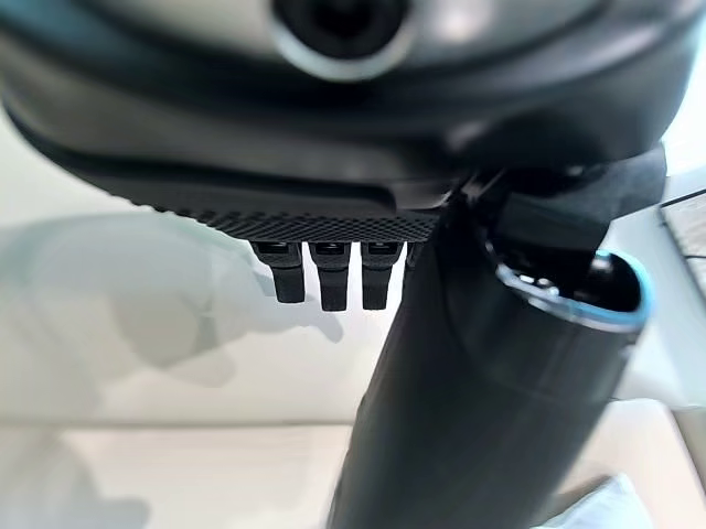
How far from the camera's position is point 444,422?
0.067 meters

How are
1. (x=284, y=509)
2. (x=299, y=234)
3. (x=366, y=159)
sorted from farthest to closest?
(x=284, y=509), (x=299, y=234), (x=366, y=159)

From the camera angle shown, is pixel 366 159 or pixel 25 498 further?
pixel 25 498

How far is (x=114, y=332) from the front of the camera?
0.181m

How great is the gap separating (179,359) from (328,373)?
0.099 m

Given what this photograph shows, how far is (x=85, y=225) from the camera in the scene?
179mm

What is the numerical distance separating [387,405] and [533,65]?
0.069 m

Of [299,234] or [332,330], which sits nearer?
[299,234]

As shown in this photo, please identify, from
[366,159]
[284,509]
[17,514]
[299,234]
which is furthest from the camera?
[284,509]

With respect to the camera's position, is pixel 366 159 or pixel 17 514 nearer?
pixel 366 159

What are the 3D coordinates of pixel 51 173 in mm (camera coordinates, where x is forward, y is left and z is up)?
(177, 169, 55)

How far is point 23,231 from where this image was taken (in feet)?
0.543

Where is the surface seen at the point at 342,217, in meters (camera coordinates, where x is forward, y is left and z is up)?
(0.078, 0.006, 0.014)

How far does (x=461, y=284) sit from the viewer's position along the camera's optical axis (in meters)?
0.061

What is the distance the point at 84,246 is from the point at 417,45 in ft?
0.684

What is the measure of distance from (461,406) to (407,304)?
0.077 feet

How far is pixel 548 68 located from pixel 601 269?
0.038 metres

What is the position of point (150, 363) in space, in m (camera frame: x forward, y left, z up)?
(0.191, 0.125, -0.049)

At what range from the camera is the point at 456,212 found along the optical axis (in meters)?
0.064

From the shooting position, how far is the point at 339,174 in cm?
5.6

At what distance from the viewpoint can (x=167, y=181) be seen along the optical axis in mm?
57

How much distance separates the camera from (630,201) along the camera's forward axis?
0.058 meters

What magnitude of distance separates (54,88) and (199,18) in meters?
0.023
